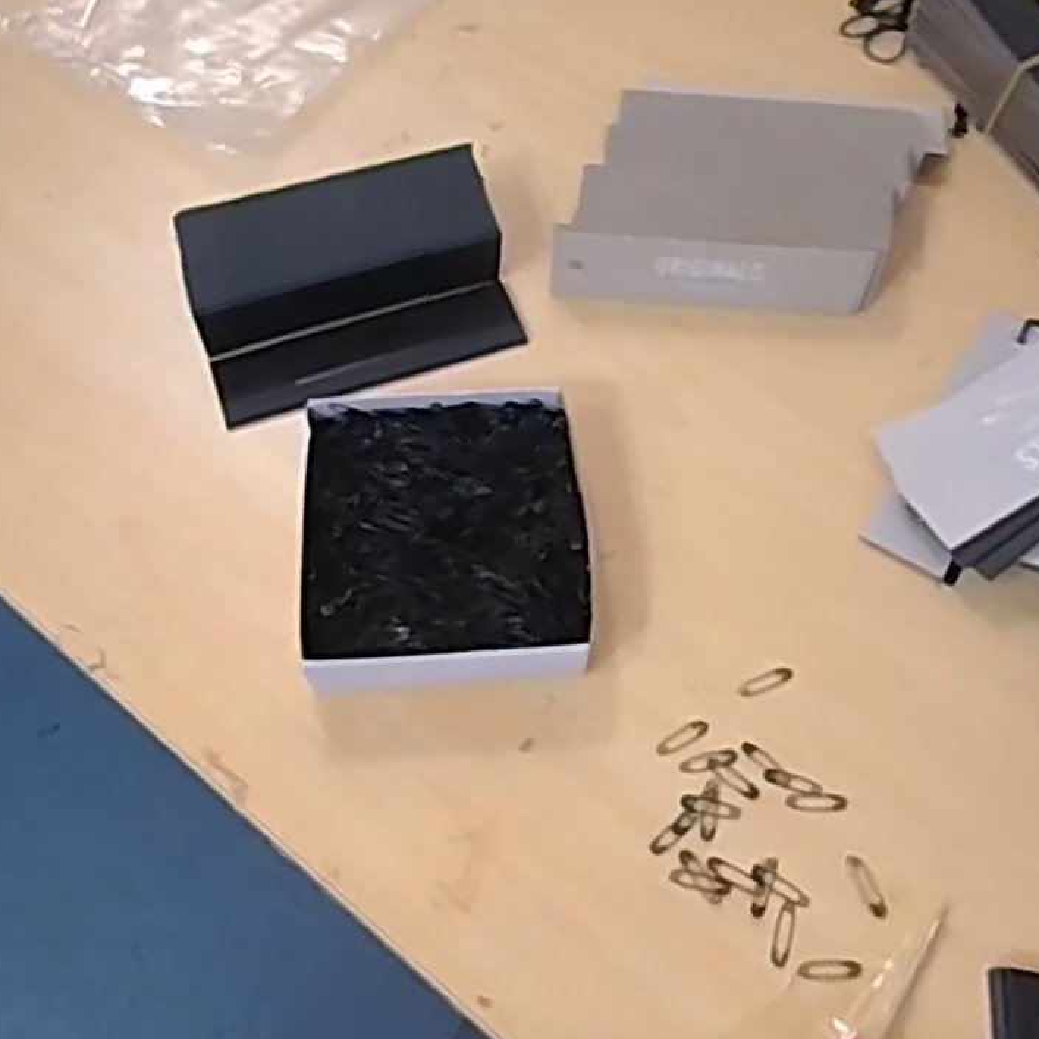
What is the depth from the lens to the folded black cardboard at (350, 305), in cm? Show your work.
Edge pixels: (194, 323), (501, 233)
Real size across the line of sight ≈ 13.1 cm
Size in the image = sqrt((501 - 194)^2 + (323 - 233)^2) = 320 px
Focal length ≈ 1100 px
Depth = focal length * real size / size in the image = 1100 * 13.1 / 320 = 45.0 cm
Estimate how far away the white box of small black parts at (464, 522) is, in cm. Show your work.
Edge pixels: (442, 397), (442, 683)
Real size across the line of sight ≈ 10.2 cm
Size in the image = 683 - 397 = 286 px
Depth = focal length * real size / size in the image = 1100 * 10.2 / 286 = 39.2 cm
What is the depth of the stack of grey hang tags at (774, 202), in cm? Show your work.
Edge pixels: (552, 290), (946, 123)
Real size across the line of sight ≈ 18.1 cm
Size in the image = sqrt((946 - 552)^2 + (290 - 123)^2) = 428 px
Depth = focal length * real size / size in the image = 1100 * 18.1 / 428 = 46.5 cm
